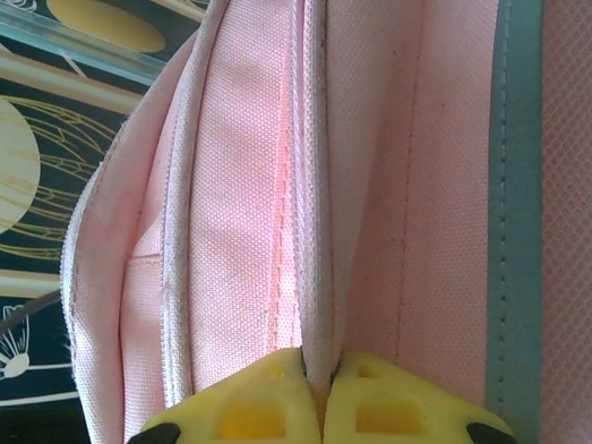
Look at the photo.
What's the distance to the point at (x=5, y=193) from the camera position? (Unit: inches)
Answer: 29.2in
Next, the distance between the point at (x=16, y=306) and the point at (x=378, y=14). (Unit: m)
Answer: 0.844m
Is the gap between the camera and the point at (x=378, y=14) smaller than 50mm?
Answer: No
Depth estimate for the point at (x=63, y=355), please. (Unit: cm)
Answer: 80.2cm
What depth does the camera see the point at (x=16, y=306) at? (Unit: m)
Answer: 0.760m
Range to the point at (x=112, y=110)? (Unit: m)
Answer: 0.821m
